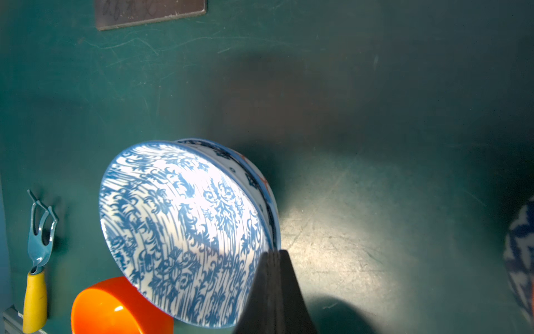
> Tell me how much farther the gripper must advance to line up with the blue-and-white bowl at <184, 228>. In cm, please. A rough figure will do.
5 cm.
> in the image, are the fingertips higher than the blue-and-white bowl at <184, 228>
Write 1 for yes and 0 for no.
0.
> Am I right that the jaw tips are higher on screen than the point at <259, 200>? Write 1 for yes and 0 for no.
0.
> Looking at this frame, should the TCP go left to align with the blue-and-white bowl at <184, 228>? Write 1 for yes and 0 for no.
1
